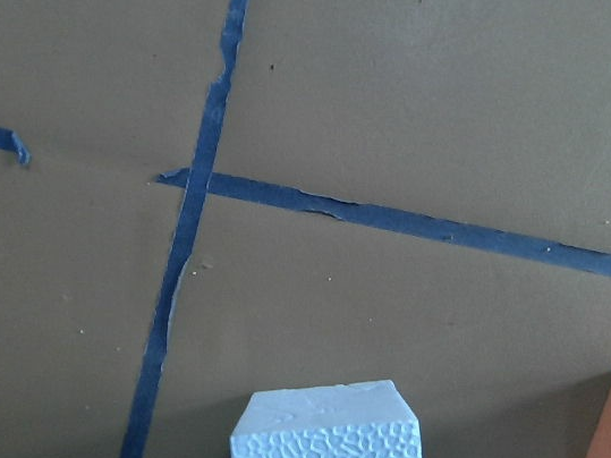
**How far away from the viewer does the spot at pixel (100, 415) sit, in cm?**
22.7 cm

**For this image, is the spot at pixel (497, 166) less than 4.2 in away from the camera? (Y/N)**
N

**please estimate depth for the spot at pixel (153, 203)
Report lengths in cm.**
23.3 cm

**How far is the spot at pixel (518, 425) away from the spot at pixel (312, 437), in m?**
0.106 m

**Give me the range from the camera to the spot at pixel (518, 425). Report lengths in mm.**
220 mm

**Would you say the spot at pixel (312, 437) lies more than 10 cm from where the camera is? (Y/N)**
Y

